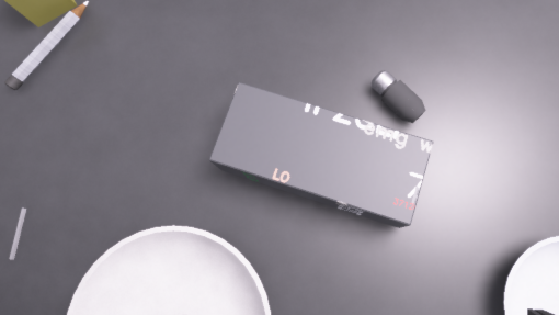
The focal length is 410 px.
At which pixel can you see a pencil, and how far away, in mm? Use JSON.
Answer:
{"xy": [45, 47], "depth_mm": 314}

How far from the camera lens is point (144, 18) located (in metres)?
0.322

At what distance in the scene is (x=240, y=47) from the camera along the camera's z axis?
1.015 ft

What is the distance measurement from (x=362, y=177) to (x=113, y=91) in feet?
0.638

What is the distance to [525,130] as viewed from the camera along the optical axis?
277 millimetres

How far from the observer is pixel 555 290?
0.818ft

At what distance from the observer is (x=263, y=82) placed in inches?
11.88

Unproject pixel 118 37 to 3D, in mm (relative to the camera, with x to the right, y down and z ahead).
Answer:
(-122, -91, 320)

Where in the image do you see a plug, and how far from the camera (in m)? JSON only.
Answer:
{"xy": [398, 97], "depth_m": 0.272}

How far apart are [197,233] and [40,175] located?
13.5 centimetres

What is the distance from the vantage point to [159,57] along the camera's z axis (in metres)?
0.313

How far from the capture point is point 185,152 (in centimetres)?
29.5

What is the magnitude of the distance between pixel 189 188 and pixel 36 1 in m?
0.175

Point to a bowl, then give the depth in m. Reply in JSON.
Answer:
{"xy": [167, 289], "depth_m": 0.272}

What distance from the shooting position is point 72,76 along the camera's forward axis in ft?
1.037

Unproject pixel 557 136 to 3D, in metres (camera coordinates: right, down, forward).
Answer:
(0.194, -0.015, 0.274)

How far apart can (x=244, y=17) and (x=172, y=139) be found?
108 mm

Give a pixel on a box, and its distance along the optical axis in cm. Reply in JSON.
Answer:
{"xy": [322, 155], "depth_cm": 25.0}
